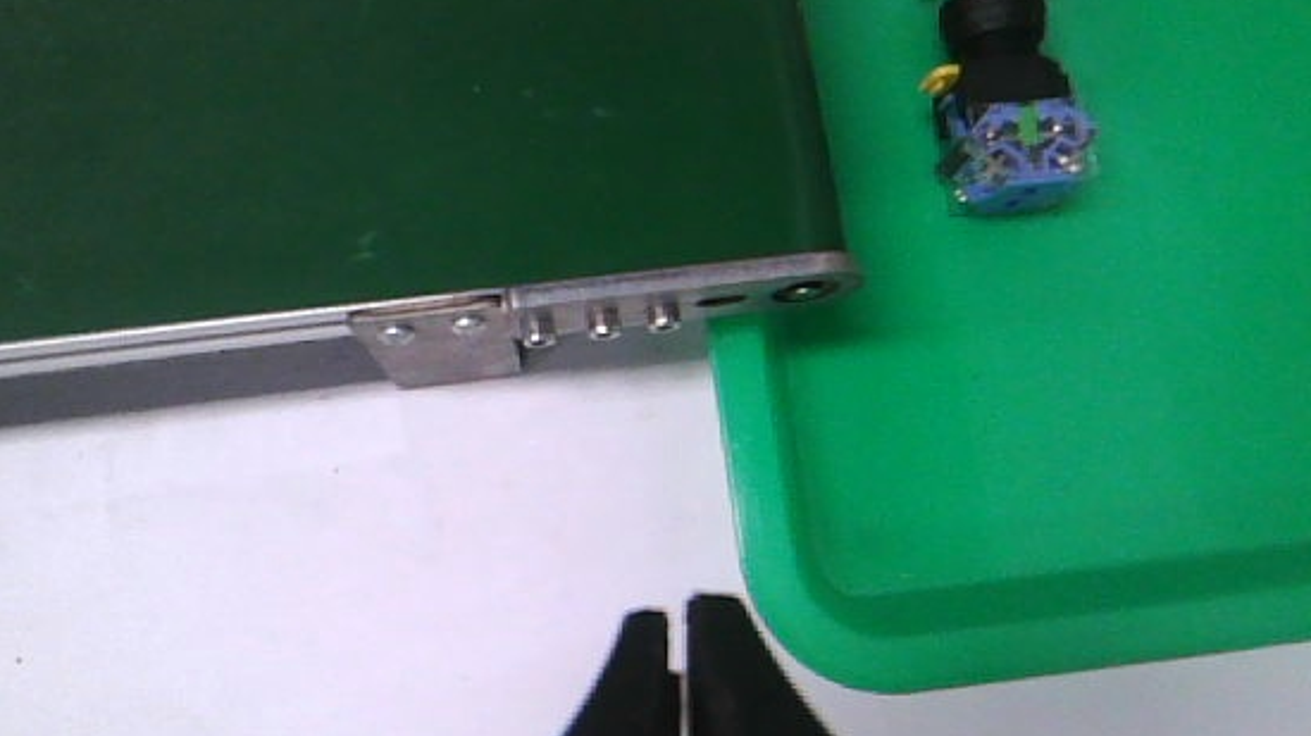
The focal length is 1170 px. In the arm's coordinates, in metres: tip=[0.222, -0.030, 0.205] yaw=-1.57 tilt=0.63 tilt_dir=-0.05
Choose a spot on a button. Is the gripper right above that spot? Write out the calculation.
Button: at (1004, 58)
Where the gripper would land: (672, 701)
Offset right in the image ~ 0.091 m
Offset up in the image ~ 0.166 m
Image right, in the arm's axes = (cos(yaw), sin(yaw)) = (cos(-1.57), sin(-1.57)) = (0.001, -1.000)
Image up, in the arm's axes = (-sin(yaw), cos(yaw)) = (1.000, 0.001)
Move = offset right * image right + offset up * image up = 0.091 * (0.001, -1.000) + 0.166 * (1.000, 0.001) = (0.166, -0.091) m
Target = tip + move = (0.222, -0.030) + (0.166, -0.091) = (0.388, -0.121) m
Length of the move = sqrt(0.166**2 + (-0.091)**2) = 0.189 m
Lined up (within 0.02 m)? 0.189 >= 0.02, so no
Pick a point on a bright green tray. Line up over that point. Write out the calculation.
Bright green tray: at (1111, 356)
Where the gripper would land: (672, 701)
Offset right in the image ~ 0.125 m
Offset up in the image ~ 0.092 m
Image right, in the arm's axes = (cos(yaw), sin(yaw)) = (cos(-1.57), sin(-1.57)) = (0.001, -1.000)
Image up, in the arm's axes = (-sin(yaw), cos(yaw)) = (1.000, 0.001)
Move = offset right * image right + offset up * image up = 0.125 * (0.001, -1.000) + 0.092 * (1.000, 0.001) = (0.092, -0.125) m
Target = tip + move = (0.222, -0.030) + (0.092, -0.125) = (0.314, -0.155) m
Length of the move = sqrt(0.092**2 + (-0.125)**2) = 0.155 m
Already lined up (within 0.02 m)? 0.155 >= 0.02, so no
